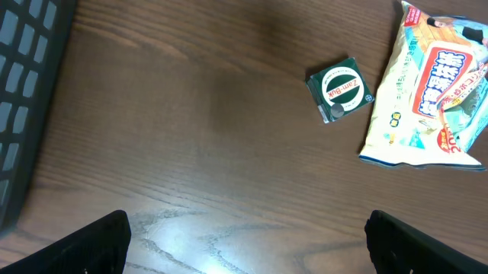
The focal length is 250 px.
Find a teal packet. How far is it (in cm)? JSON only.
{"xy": [338, 87], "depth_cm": 30.4}
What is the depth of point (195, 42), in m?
0.311
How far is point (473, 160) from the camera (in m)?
0.311
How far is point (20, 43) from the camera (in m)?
0.214
